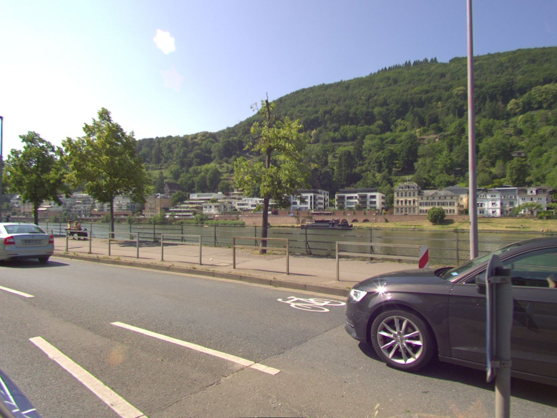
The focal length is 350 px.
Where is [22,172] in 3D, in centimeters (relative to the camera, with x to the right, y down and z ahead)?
(-2083, -289, 2813)

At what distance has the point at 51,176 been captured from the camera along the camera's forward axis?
27.3m

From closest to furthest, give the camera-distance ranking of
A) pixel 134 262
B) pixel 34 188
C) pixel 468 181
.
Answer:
pixel 468 181, pixel 134 262, pixel 34 188

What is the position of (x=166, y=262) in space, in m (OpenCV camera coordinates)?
(-4.26, 1.99, 13.18)

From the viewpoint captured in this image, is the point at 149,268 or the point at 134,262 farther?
the point at 134,262

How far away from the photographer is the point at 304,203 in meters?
14.2

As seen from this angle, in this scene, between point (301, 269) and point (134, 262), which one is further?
point (134, 262)

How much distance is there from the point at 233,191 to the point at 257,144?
2399mm

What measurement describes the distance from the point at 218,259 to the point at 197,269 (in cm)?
285

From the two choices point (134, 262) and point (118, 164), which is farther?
point (118, 164)

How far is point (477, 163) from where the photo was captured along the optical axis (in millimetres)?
6615

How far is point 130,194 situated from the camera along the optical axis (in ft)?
71.0

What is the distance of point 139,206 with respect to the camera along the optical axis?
22620mm

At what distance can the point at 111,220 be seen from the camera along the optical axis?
69.9 feet

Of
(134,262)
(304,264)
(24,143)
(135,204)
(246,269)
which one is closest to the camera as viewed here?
(246,269)

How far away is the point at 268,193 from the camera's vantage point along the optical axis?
43.2ft

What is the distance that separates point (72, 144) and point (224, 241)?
10.7 m

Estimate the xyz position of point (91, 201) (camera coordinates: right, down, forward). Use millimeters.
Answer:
(-10974, -447, 20275)

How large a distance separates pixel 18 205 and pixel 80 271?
2168 cm

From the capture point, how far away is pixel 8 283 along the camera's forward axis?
360 inches

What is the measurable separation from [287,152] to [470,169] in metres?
8.36

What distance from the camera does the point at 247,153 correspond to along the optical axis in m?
12.9

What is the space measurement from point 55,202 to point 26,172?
3.26 m
